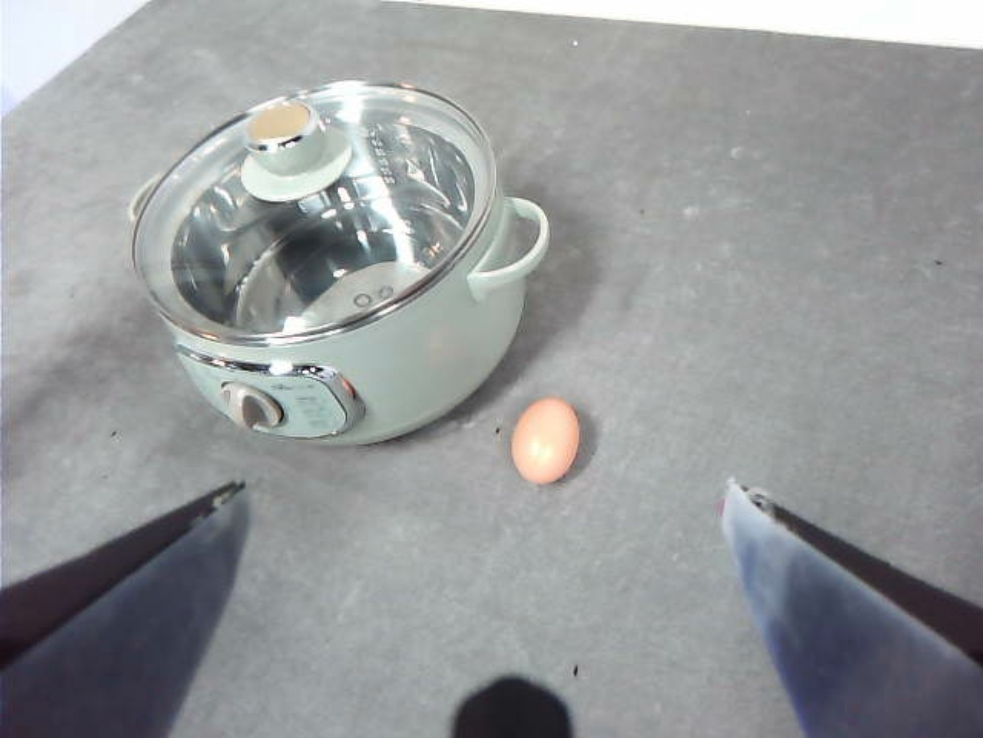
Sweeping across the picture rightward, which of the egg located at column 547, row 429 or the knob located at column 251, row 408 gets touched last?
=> the egg
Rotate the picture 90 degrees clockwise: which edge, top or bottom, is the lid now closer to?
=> top
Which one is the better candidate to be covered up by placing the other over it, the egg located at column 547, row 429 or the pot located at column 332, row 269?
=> the egg
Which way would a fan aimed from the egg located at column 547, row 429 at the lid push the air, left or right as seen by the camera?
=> left
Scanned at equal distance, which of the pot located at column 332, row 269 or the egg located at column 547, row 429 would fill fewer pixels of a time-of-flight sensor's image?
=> the egg
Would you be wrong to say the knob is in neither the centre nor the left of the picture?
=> yes
